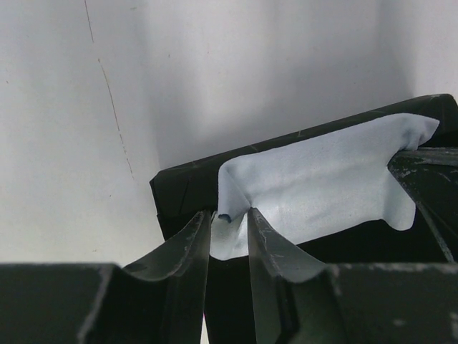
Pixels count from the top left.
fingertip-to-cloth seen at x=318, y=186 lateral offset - 5.7 cm right
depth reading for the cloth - 17.7 cm
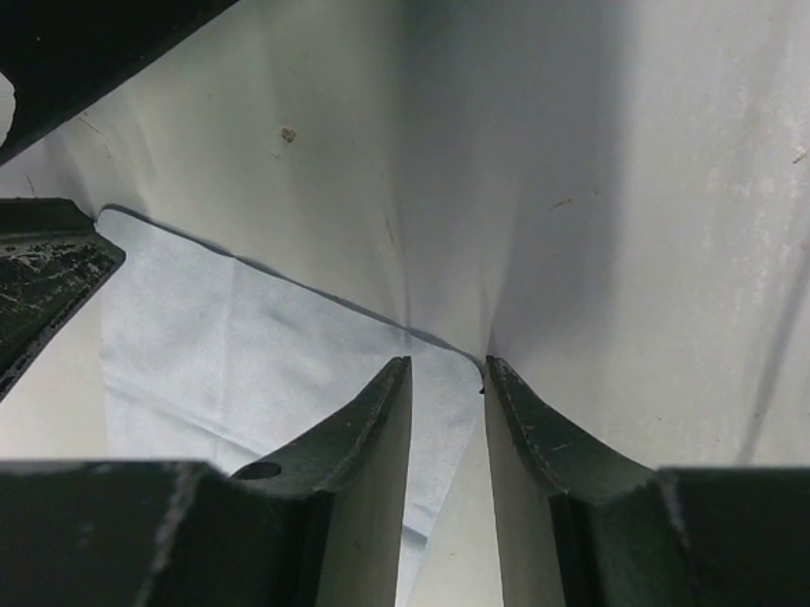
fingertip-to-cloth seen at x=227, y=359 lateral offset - 7.6 cm left
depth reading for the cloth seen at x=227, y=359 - 18.7 cm
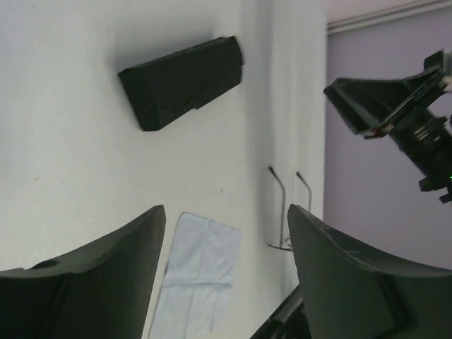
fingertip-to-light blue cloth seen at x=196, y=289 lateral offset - 3.5 cm left
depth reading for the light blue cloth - 32.2 cm
